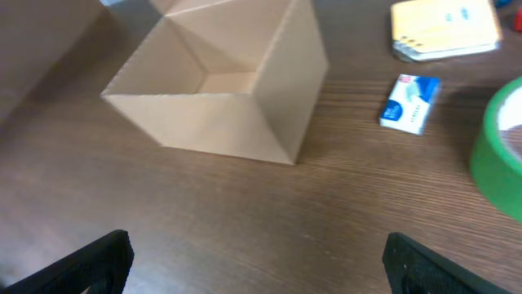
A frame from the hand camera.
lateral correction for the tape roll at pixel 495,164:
Right
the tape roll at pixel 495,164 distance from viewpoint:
153 millimeters
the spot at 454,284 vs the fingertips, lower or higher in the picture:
Lower
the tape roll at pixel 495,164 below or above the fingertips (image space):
Above
